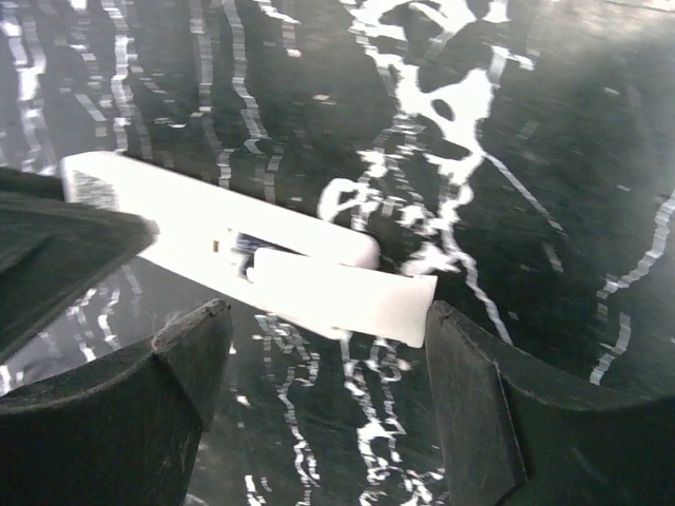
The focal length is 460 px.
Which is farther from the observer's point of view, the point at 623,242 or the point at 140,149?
the point at 140,149

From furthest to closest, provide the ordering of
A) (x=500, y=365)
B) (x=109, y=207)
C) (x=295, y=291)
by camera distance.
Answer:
1. (x=109, y=207)
2. (x=295, y=291)
3. (x=500, y=365)

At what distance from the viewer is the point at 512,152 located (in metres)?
0.13

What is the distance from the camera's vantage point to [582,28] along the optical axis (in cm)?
11.4

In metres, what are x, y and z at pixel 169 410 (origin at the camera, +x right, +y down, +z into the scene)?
(-0.036, 0.034, 0.099)

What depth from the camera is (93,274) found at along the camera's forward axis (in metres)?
0.17

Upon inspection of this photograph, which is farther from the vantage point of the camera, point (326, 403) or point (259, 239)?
point (326, 403)

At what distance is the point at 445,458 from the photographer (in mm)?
123

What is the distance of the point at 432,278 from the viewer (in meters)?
0.15

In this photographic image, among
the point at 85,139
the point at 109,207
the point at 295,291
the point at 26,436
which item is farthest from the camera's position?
the point at 85,139

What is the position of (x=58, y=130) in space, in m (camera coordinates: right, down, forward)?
(-0.143, -0.063, 0.236)

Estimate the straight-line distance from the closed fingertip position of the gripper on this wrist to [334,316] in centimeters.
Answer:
0.5

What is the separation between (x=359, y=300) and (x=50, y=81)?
196mm

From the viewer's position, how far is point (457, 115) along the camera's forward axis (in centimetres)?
13.6

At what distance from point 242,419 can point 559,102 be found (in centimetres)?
20.5

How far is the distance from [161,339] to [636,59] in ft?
0.44

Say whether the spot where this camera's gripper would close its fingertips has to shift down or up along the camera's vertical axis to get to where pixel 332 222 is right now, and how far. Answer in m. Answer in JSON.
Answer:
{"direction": "up", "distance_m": 0.030}

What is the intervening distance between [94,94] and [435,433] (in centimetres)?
21.2

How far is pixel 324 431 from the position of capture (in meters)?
0.21

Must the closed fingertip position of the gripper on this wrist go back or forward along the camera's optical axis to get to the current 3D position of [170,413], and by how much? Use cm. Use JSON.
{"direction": "back", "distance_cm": 5.0}

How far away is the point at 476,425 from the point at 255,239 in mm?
101

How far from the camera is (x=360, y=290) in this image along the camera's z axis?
5.69 inches

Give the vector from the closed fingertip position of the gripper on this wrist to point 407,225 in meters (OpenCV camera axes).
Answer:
(0.028, -0.029, 0.006)

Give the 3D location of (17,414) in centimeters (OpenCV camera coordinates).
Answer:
(-3.8, 1.9, 5.4)

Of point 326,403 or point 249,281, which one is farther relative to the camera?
point 326,403

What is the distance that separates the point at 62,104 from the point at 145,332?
12.4cm

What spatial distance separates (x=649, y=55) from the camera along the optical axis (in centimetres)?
10.9
